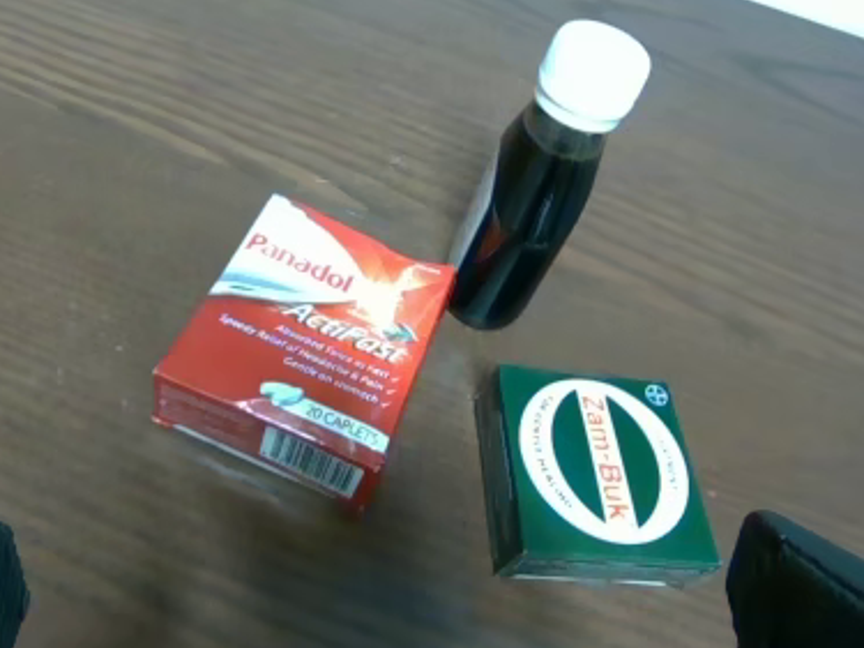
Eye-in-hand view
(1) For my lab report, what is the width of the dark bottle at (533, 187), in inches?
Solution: 1.3 inches
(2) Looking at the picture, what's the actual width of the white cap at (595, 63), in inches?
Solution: 1.2 inches
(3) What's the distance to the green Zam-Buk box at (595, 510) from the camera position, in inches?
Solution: 8.7 inches
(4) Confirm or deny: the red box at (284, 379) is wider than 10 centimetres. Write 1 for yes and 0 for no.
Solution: 0
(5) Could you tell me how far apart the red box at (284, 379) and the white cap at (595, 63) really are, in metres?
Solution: 0.130 metres
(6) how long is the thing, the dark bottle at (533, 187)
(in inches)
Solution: 4.5 inches
